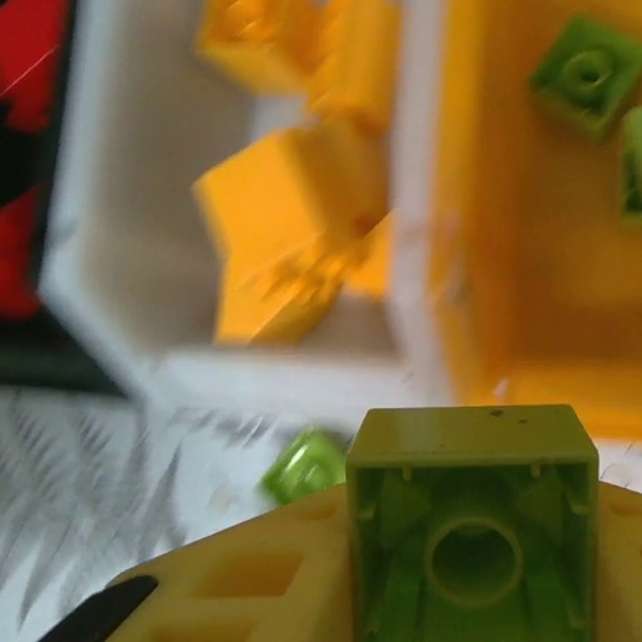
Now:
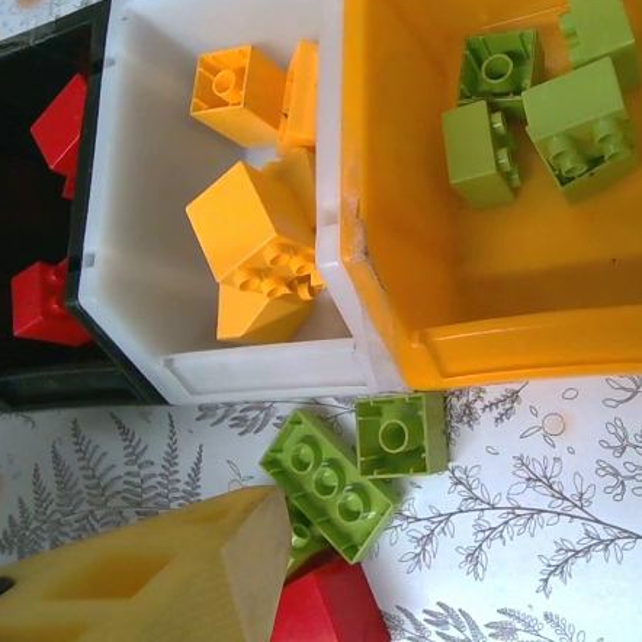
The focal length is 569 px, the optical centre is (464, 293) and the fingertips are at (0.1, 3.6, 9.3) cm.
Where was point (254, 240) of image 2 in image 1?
[293, 236]
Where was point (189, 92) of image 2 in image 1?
[193, 16]
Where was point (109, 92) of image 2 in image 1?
[101, 3]
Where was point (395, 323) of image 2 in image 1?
[475, 366]
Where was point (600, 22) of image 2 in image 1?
out of view
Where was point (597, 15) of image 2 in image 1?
out of view
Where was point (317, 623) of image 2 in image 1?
out of view
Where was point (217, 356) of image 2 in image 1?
[224, 365]
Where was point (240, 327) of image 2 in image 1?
[250, 330]
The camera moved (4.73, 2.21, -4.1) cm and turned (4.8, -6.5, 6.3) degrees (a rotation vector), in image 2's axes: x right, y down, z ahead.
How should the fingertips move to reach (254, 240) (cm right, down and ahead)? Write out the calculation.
In image 1: (293, 236)
Lens distortion: small
With the camera's turn undone = (293, 236) rotated by (-4.8, 6.5, -6.3) degrees = (359, 300)
Shift in x = 359 − 254 = 105 px
Pixels from centre = 359 − 464 = -105 px
Depth = (focal length × move right − pixels from centre × move ahead) / shift = (569 × 4.73 − (-105) × (-4.1)) / 105 = (2691.37 − 430.5) / 105 = 2260.87 / 105 = 21.5 cm
Right of the camera = (x − centre x) × depth / focal length = (254 − 464) × 21.5 / 569 = -7.9 cm
Down from the camera = (y − centre y) × depth / focal length = (240 − 293) × 21.5 / 569 = -2.0 cm
From the fingertips = (right, down, depth) − fingertips = (-7.9, -2.0, 21.5) − (0.1, 3.6, 9.3) = (-8.0, -5.6, 12.2) cm
Between the fingers? no
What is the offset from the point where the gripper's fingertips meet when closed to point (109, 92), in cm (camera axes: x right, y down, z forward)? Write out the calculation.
In image 1: (101, 3)
Lens distortion: small
With the camera's turn undone = (101, 3) rotated by (-4.8, 6.5, -6.3) degrees = (173, 110)
Shift in x = 173 − 109 = 64 px
Pixels from centre = 173 − 464 = -291 px
Depth = (focal length × move right − pixels from centre × move ahead) / shift = (569 × 4.73 − (-291) × (-4.1)) / 64 = (2691.37 − 1193.1) / 64 = 1498.27 / 64 = 23.4 cm
Right of the camera ≈ -14.8 cm
Down from the camera ≈ -8.4 cm
From the fingertips = (right, down, depth) − fingertips = (-14.8, -8.4, 23.4) − (0.1, 3.6, 9.3) = (-14.9, -12.0, 14.1) cm
Between the fingers? no
